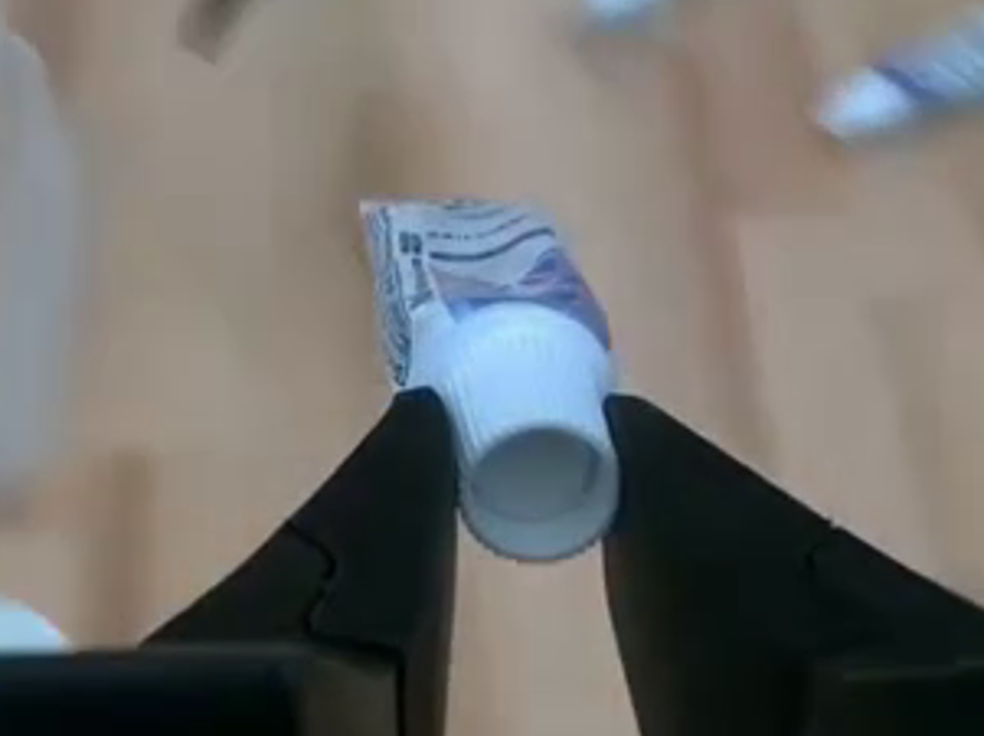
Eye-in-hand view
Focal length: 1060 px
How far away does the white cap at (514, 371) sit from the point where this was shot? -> Roughly 10 centimeters from the viewpoint.
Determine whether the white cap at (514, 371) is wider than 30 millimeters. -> no
